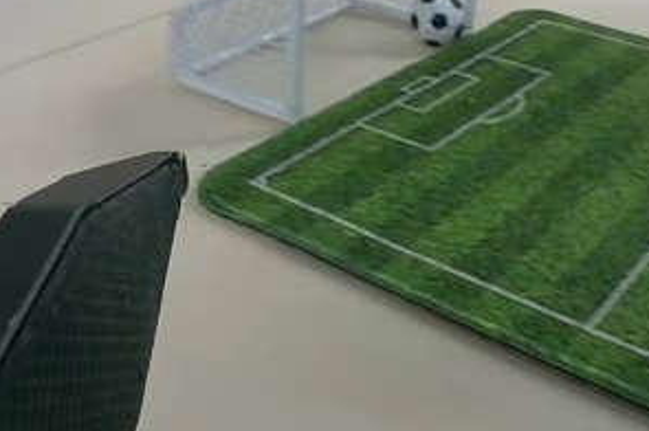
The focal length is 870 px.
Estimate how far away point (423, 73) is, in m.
0.306
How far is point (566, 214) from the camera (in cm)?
22.6
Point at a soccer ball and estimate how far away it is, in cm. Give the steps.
Position in the image: (441, 12)
Endpoints: (410, 19), (465, 19)
Span in pixels = 465 - 410 = 55 px
Real span ≈ 2.1 cm
Distance = focal length · real span / span in pixels = 870 · 2.1 / 55 = 33.2 cm
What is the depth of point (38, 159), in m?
0.252
